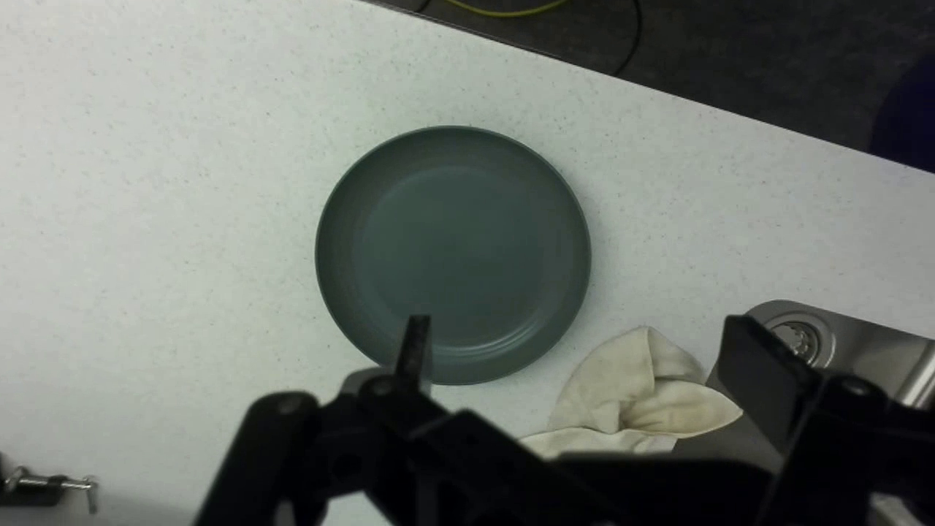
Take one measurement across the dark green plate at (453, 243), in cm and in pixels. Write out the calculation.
Real span: about 25.1 cm
Edge pixels: (324, 208), (582, 299)
Span in pixels = sqrt((582 - 324)^2 + (299 - 208)^2) = 274 px
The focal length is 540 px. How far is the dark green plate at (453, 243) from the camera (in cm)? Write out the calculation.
Depth = focal length * real span / span in pixels = 540 * 25.1 / 274 = 49.5 cm
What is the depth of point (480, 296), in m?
0.529
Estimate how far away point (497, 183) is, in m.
0.492
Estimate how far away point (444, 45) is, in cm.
45.9
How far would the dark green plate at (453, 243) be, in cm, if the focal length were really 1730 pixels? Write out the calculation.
Depth = focal length * real span / span in pixels = 1730 * 25.1 / 274 = 158.5 cm
